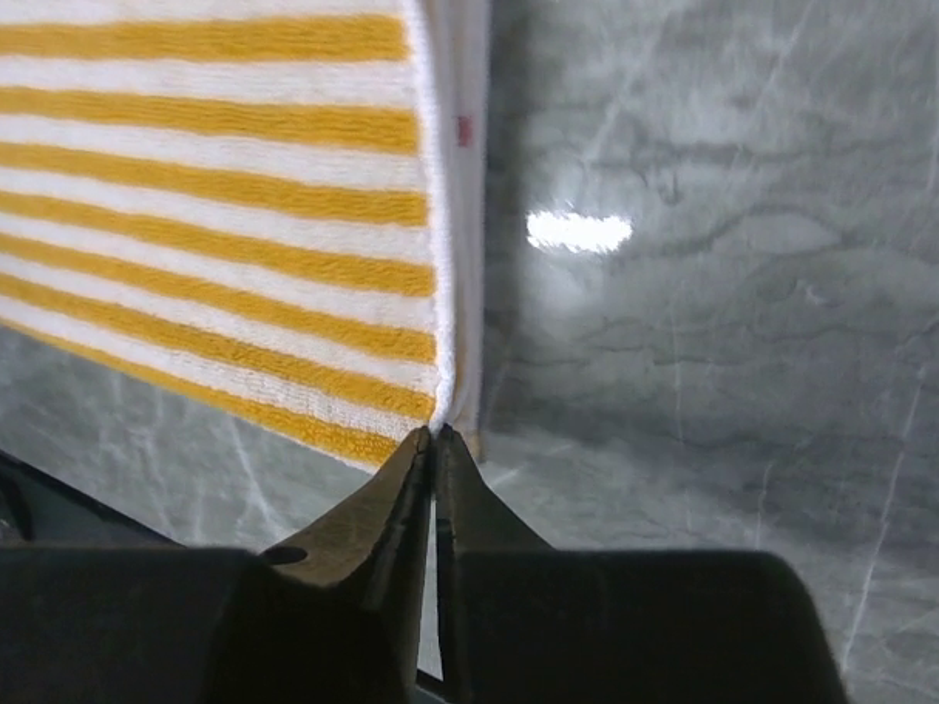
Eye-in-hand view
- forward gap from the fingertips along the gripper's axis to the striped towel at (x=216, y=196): 0.07 metres
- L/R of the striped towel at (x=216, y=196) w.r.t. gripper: left
